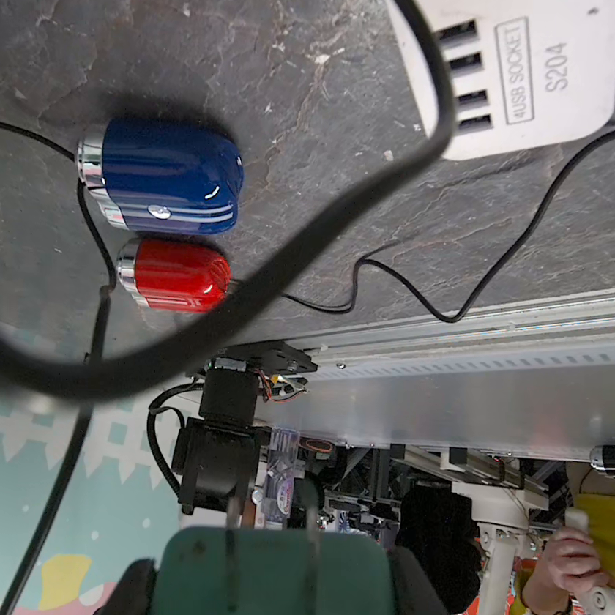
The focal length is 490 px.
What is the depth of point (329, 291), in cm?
35.7
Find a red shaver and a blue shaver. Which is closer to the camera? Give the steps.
Red shaver: at (178, 271), depth ≈ 31.2 cm
Blue shaver: at (167, 173), depth ≈ 20.9 cm
Compare the depths: 20.9 < 31.2
Answer: blue shaver
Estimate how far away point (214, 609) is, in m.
0.080
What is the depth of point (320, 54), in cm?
17.3
